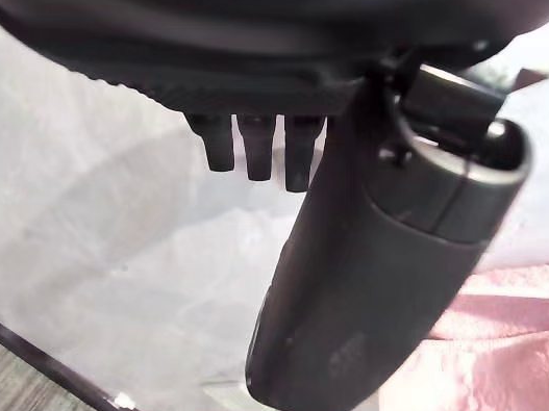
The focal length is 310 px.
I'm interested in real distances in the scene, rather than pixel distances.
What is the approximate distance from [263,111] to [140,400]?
2.103 ft

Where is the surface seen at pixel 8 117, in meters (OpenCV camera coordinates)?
(-0.197, -0.066, 0.246)

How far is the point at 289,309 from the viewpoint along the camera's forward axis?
7.3 centimetres

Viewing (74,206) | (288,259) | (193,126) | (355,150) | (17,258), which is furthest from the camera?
(17,258)

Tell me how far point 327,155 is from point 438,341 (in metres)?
0.219

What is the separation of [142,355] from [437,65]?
495 mm

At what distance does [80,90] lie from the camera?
0.209 metres

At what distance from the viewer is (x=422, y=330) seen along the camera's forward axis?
6.2cm

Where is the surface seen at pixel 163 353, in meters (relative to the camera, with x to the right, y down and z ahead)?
(-0.140, 0.187, 0.413)

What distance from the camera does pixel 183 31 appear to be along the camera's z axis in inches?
1.82

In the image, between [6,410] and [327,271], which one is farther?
[6,410]

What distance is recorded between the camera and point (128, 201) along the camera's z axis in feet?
0.849

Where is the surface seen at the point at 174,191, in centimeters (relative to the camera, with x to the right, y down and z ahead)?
(-7.3, -1.0, 23.6)

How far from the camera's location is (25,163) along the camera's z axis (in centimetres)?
27.2

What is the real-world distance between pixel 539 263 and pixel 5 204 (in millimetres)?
436

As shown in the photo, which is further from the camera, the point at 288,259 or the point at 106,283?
the point at 106,283

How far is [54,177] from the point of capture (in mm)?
271

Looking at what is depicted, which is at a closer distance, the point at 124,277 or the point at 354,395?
the point at 354,395

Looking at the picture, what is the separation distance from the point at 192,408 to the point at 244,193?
17.68 inches

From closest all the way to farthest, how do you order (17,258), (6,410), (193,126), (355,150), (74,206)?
(355,150) < (193,126) < (74,206) < (17,258) < (6,410)

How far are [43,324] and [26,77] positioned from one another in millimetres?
408

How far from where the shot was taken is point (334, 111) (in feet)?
0.235

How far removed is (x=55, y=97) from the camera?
0.219 meters
